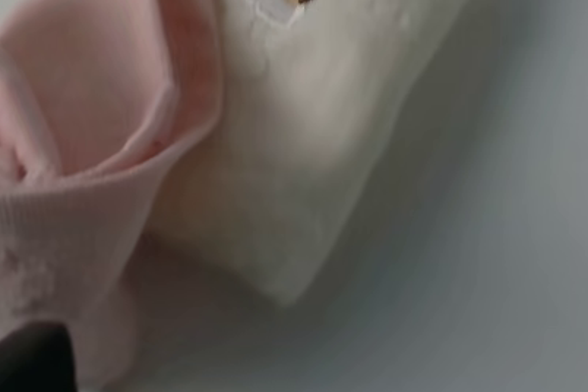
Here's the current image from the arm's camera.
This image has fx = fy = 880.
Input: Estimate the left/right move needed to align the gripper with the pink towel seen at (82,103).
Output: 10.4 cm left
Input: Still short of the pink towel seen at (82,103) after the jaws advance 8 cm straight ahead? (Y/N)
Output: Y
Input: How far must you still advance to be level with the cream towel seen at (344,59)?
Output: 18.0 cm
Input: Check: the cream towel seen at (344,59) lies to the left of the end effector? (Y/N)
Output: Y
